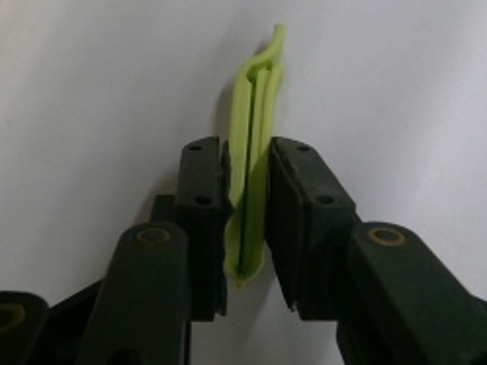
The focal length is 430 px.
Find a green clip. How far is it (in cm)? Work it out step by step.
Pixel: (253, 164)
Opposite edges: (236, 283), (260, 52)
Size in pixels = √((260 - 236)² + (283 - 52)²) = 232 px
Real size ≈ 5.5 cm
Depth = focal length · real size / size in pixels = 430 · 5.5 / 232 = 10.2 cm
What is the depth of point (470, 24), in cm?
12.0
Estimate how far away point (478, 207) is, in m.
0.110
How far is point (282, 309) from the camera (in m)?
0.109
